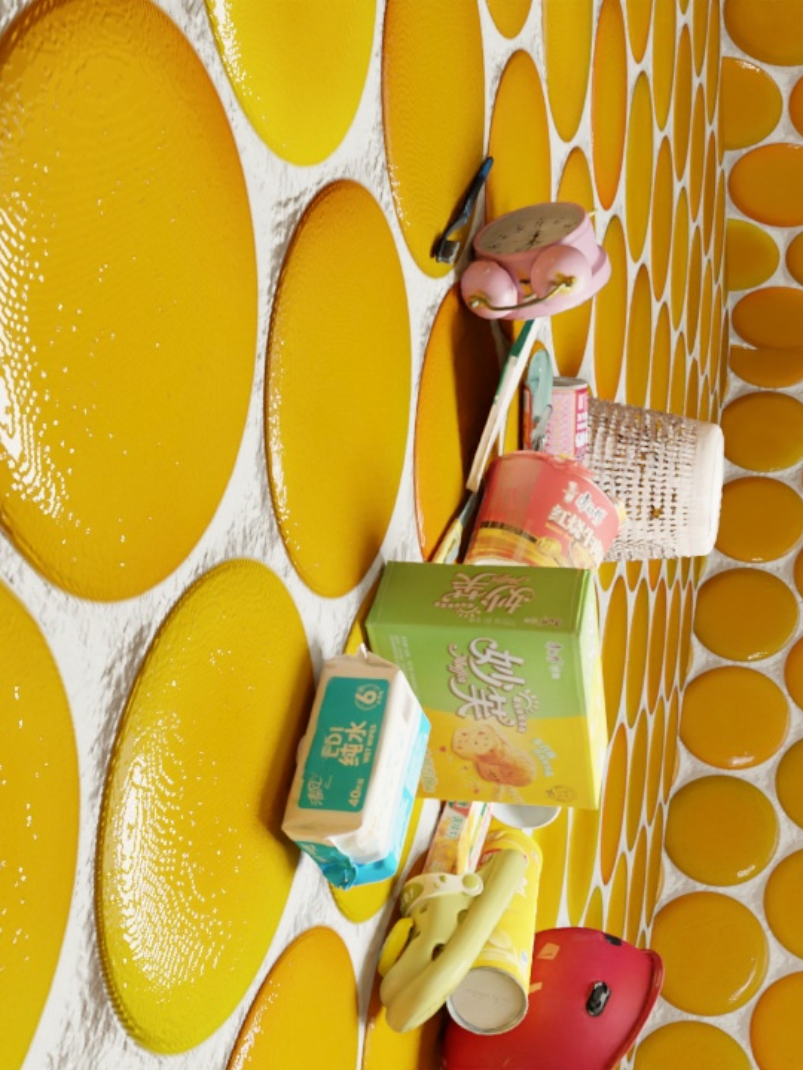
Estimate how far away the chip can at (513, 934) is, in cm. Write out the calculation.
Edge pixels: (527, 832), (478, 1035)
True span across the line of sight ≈ 18.9 cm
Span in the image = √((527 - 478)² + (1035 - 832)²) = 209 px
Focal length ≈ 1360 px
Depth = focal length × true span / span in the image = 1360 × 18.9 / 209 = 123.0 cm
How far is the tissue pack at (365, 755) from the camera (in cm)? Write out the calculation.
Edge pixels: (387, 660), (331, 885)
True span across the line of sight ≈ 15.0 cm
Span in the image = √((387 - 331)² + (885 - 660)²) = 232 px
Depth = focal length × true span / span in the image = 1360 × 15.0 / 232 = 87.9 cm
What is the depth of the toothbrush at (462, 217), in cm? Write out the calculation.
Edge pixels: (493, 159), (434, 260)
True span across the line of sight ≈ 9.7 cm
Span in the image = √((493 - 434)² + (260 - 159)²) = 117 px
Depth = focal length × true span / span in the image = 1360 × 9.7 / 117 = 112.8 cm
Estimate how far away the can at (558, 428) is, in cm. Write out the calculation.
Edge pixels: (561, 377), (561, 456)
True span across the line of sight ≈ 8.2 cm
Span in the image = 456 - 377 = 79 px
Depth = focal length × true span / span in the image = 1360 × 8.2 / 79 = 141.2 cm
